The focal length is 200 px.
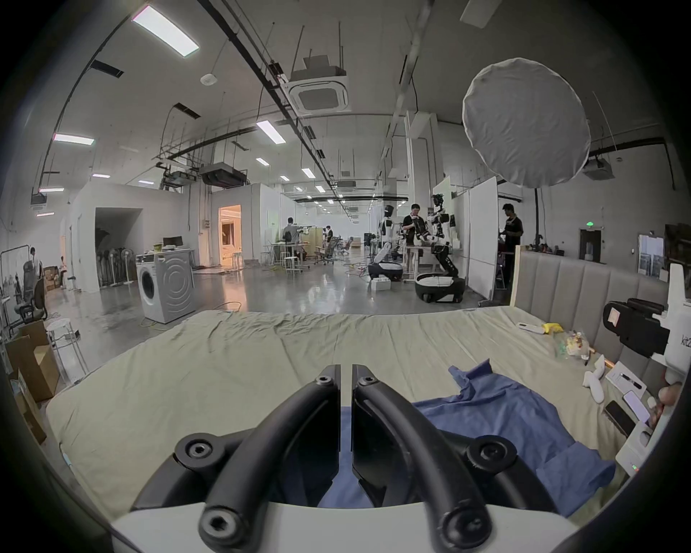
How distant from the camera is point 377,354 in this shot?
0.67m

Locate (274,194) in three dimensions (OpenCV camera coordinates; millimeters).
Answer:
(-2733, -3201, 7196)

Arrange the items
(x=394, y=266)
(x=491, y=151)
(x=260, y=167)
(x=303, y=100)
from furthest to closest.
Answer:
(x=260, y=167), (x=394, y=266), (x=303, y=100), (x=491, y=151)

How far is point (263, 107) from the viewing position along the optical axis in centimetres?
346.1

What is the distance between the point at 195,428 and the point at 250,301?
2.96 m

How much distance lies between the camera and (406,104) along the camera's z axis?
3821 millimetres

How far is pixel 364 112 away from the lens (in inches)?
193.99

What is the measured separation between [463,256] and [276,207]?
671.5cm

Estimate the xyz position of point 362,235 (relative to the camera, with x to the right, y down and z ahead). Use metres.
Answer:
(0.584, -1.457, 6.994)

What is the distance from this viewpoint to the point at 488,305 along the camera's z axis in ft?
7.93

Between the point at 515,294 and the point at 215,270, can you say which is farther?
the point at 215,270

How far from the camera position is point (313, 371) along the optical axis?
0.58 m

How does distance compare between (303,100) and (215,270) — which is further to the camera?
(215,270)

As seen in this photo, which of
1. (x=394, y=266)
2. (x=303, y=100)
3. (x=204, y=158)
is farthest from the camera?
(x=204, y=158)

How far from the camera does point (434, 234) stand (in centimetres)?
264.2

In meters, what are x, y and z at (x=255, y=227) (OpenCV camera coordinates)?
(-3.156, -1.731, 6.593)

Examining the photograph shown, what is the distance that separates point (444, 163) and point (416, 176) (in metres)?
1.44

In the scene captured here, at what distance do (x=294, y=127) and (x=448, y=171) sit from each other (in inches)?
197.04

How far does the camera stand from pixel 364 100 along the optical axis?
169.27 inches

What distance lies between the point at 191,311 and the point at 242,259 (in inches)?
189.12

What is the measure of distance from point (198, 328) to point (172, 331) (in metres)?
0.14

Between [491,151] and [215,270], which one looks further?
[215,270]

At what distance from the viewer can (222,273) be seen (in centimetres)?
528.3
